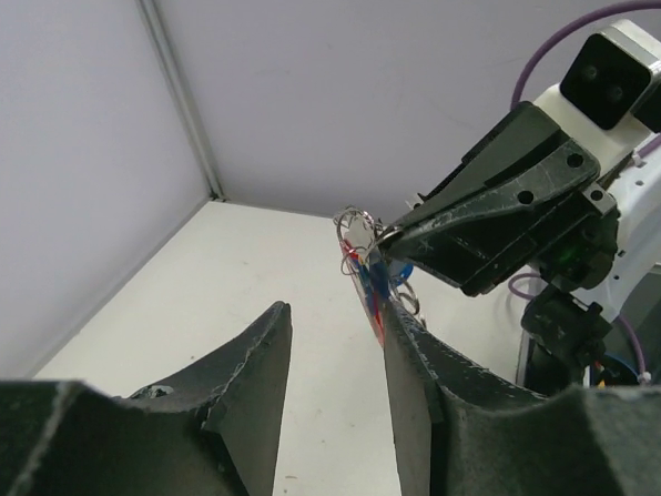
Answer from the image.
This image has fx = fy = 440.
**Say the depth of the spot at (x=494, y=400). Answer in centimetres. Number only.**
7

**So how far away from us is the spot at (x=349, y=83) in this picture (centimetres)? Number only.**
74

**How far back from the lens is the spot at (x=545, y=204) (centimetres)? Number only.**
23

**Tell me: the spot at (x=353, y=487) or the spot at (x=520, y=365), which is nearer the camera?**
spot at (x=353, y=487)

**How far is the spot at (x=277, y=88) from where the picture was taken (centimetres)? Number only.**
81

